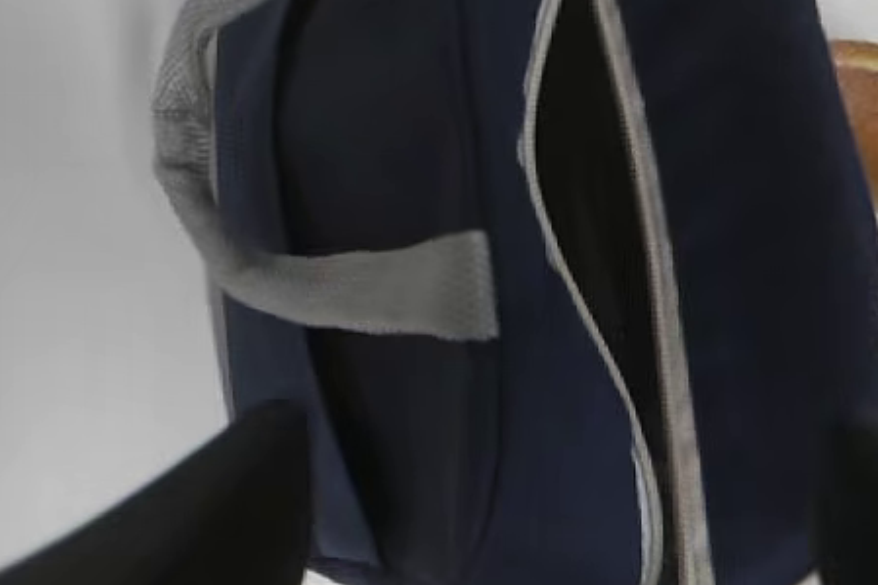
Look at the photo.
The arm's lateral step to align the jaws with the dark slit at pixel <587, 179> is 0.3 cm right.
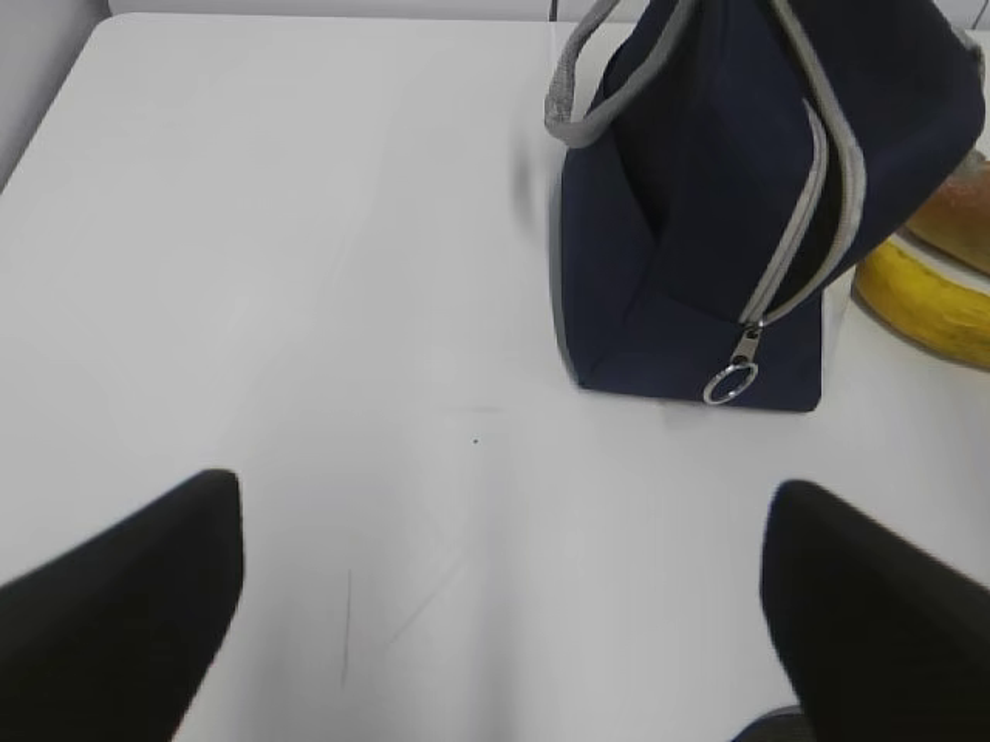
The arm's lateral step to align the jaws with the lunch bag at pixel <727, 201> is 9.0 cm right.
